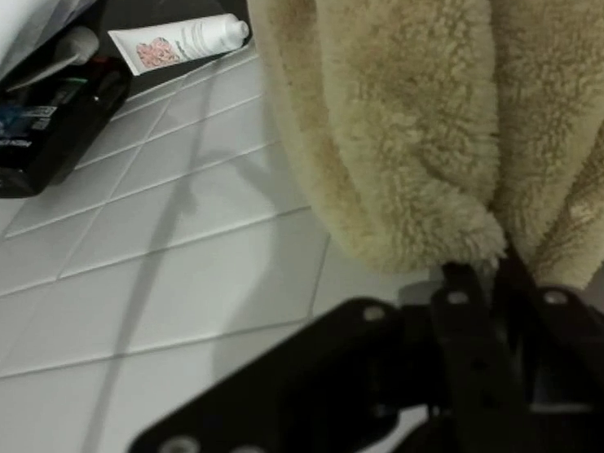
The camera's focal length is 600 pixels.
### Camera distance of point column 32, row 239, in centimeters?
48.7 centimeters

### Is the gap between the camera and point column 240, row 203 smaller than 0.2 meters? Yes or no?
No

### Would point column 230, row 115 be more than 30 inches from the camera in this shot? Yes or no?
No

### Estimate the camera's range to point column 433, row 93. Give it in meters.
0.151 meters

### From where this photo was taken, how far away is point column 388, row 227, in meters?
0.157 meters

